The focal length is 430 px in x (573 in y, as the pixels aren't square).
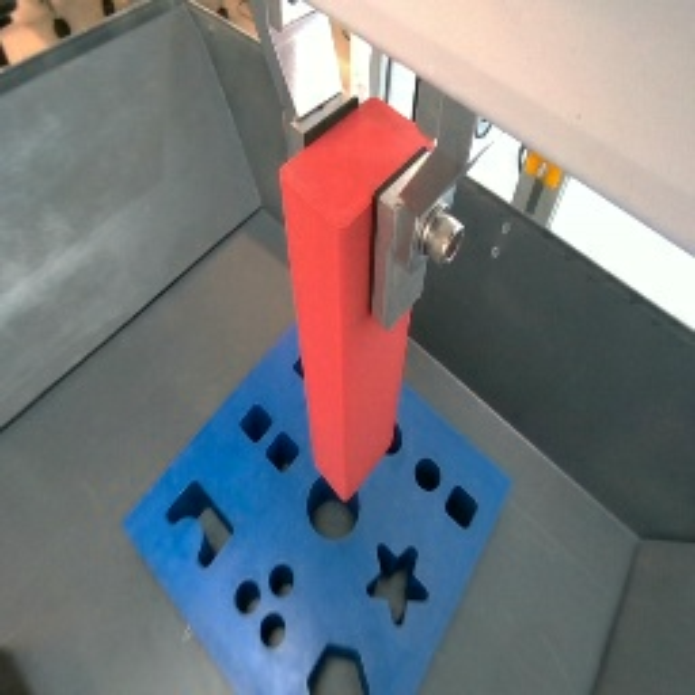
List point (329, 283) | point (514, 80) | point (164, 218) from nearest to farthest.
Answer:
1. point (514, 80)
2. point (329, 283)
3. point (164, 218)

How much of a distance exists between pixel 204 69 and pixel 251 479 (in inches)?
15.82

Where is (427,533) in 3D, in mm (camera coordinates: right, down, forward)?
(70, 112, 338)

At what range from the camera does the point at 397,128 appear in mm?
126

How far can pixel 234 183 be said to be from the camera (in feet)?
1.81

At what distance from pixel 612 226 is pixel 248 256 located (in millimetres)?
401

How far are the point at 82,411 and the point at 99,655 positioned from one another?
182mm

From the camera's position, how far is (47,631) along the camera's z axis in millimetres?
344

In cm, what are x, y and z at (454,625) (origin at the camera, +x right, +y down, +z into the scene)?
(9.7, 17.6, 35.5)

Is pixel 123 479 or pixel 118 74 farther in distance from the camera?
pixel 118 74

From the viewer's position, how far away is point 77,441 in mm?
419

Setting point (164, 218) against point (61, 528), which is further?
point (164, 218)

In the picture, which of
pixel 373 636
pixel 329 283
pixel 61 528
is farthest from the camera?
pixel 61 528

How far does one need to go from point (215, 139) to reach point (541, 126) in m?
0.54

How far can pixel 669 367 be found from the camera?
32.3 cm

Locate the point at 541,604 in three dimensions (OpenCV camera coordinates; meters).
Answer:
(0.175, 0.167, 0.364)

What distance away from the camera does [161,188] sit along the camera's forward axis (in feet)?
1.65

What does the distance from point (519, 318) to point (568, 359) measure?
0.05m

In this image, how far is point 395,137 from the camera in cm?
12.5

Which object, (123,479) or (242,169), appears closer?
(123,479)

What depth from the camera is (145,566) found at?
369mm

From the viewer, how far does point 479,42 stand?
0.07 meters

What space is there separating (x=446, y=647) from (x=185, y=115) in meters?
0.52
